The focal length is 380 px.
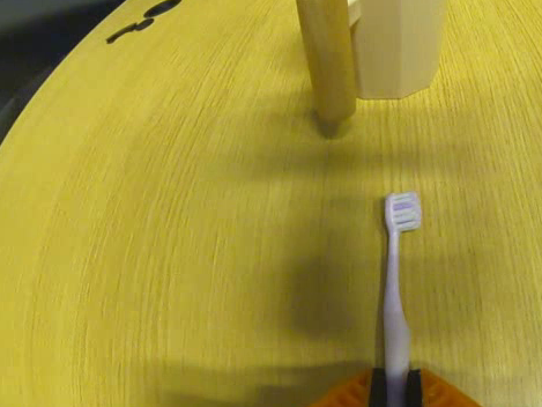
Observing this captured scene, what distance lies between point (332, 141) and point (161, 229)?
0.359 feet

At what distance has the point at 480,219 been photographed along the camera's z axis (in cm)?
15.1

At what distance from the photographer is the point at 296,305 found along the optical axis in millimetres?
156

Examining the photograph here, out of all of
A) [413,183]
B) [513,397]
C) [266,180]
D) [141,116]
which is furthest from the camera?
[141,116]

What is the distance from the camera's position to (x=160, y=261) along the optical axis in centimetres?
19.1

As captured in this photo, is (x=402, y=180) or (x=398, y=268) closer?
(x=398, y=268)

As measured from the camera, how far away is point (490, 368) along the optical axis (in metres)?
0.115

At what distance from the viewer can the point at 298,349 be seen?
14.5 cm

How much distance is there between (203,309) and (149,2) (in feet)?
1.591

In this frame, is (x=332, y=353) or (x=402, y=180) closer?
(x=332, y=353)

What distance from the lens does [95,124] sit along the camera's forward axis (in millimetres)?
288

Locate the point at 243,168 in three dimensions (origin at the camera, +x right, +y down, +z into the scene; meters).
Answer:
(-0.016, -0.022, 0.208)

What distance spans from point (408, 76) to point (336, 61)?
0.065 metres

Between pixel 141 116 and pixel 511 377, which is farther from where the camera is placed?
pixel 141 116

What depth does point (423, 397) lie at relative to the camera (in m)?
0.101

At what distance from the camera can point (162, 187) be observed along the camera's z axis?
21.9 cm

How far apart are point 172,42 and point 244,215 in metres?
0.251

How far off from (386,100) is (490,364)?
0.175 meters

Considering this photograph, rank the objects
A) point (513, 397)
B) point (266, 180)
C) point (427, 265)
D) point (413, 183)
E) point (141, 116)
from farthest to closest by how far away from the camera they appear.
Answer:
point (141, 116) > point (266, 180) > point (413, 183) > point (427, 265) > point (513, 397)

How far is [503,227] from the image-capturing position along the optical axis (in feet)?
0.477

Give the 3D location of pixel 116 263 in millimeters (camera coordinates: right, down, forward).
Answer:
(-92, 36, 200)

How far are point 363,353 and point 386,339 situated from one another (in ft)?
0.039

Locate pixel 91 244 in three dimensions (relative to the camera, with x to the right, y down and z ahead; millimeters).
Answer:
(-116, 26, 214)
